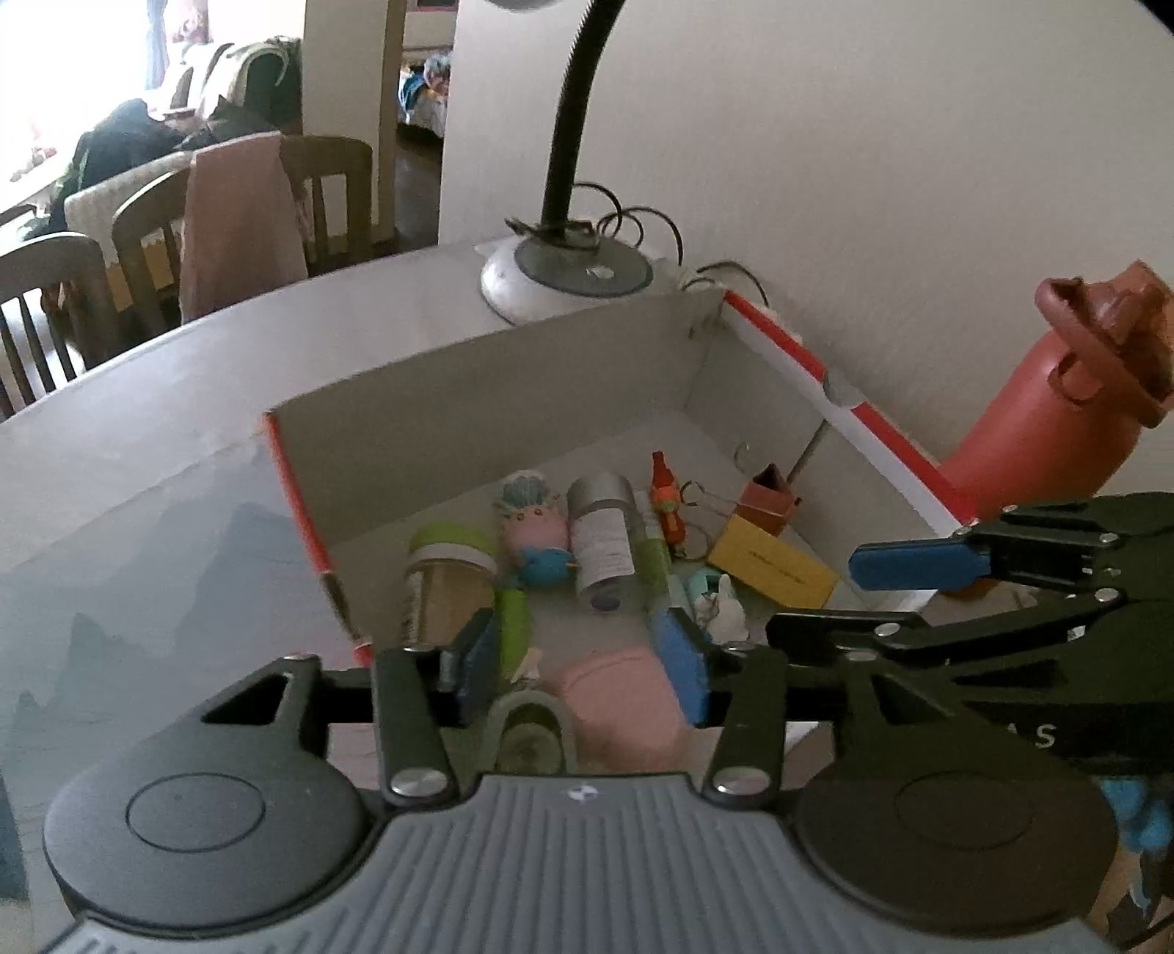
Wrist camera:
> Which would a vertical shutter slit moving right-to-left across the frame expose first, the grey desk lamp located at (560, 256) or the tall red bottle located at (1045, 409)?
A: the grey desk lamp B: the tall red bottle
B: the tall red bottle
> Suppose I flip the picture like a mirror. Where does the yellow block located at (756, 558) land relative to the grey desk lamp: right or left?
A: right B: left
B: left
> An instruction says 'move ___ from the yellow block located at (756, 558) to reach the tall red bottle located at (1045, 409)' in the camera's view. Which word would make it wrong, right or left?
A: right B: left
B: left
